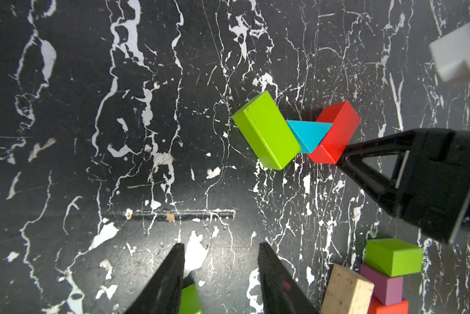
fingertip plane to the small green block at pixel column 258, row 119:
8.0 centimeters
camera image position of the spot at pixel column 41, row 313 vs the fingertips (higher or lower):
Lower
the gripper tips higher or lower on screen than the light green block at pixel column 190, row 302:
Higher
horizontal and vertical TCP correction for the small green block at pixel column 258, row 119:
Right by 3.0 centimeters; up by 4.6 centimeters
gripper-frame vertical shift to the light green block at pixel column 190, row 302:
Down by 7.3 centimeters
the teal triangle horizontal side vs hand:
Right
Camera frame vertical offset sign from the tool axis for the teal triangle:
Up
